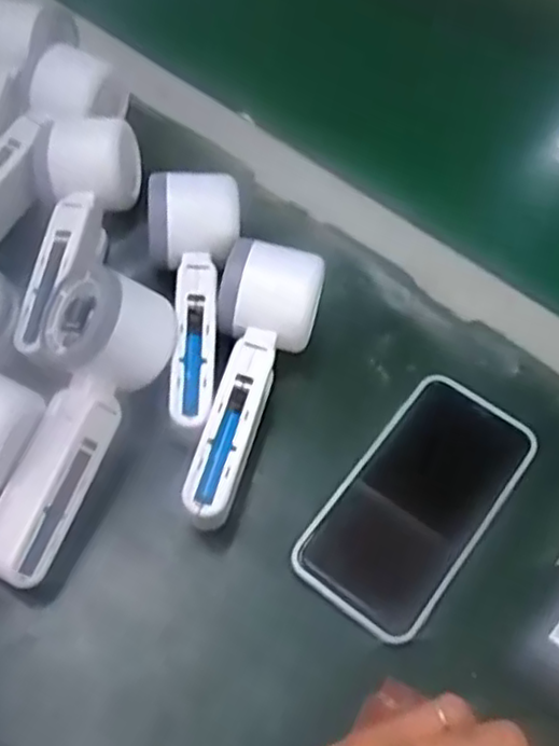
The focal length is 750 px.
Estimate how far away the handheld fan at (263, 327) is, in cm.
41.4
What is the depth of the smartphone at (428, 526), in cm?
41.1
